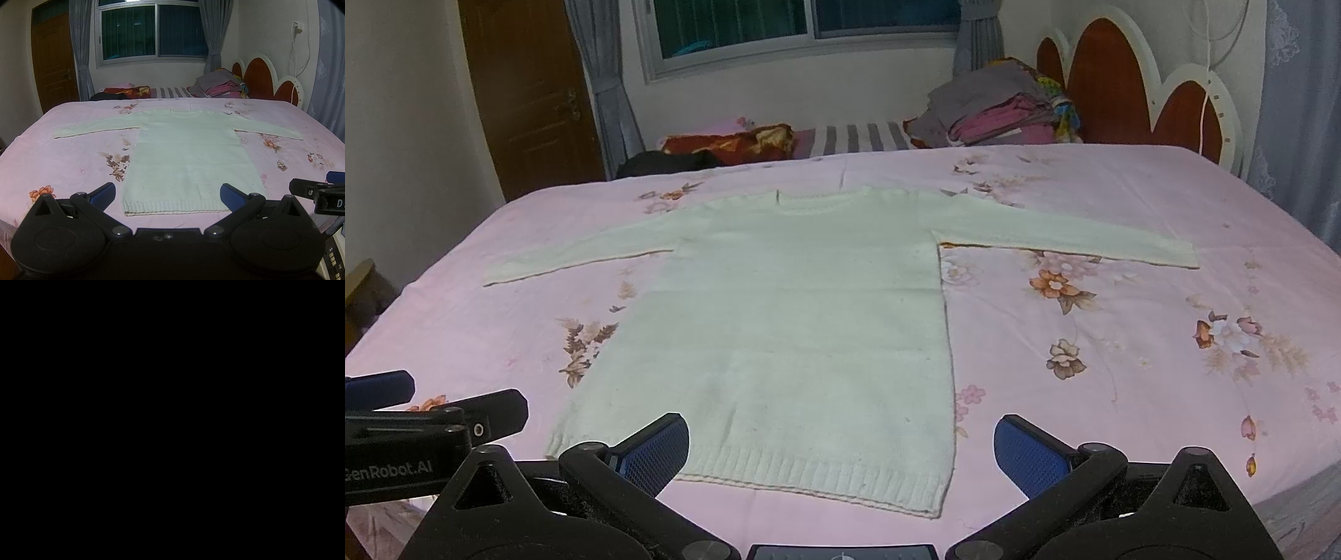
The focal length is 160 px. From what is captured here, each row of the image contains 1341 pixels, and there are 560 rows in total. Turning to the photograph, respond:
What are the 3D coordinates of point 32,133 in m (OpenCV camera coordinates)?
(-0.686, -0.062, 0.579)

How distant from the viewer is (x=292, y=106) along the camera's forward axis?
0.961m

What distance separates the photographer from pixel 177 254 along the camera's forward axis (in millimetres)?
47

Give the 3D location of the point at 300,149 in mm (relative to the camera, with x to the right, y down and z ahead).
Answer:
(562, 18, 515)

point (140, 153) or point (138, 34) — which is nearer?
point (140, 153)

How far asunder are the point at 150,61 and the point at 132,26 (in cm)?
65.3

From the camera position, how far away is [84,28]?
154.7 cm

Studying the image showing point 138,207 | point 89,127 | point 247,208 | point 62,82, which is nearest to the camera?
point 247,208

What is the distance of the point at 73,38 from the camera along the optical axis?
156.3cm

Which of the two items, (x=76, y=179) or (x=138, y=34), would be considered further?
(x=138, y=34)

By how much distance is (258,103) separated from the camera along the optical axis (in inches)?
38.11

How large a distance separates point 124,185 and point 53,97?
8.757 ft

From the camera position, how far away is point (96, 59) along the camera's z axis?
1.969 m

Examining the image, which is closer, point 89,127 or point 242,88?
point 89,127

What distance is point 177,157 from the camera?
1.607 ft

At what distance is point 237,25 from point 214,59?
76.5cm

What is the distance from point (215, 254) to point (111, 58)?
2.578 metres

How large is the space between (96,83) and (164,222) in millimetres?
2429

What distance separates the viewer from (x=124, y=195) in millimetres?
358

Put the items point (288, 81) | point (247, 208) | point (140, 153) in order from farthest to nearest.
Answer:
point (288, 81)
point (140, 153)
point (247, 208)

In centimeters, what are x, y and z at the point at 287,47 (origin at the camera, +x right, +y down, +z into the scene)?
(117.5, -98.6, 103.2)

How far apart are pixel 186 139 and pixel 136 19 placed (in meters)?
2.249

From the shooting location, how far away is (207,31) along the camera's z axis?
1.841 meters
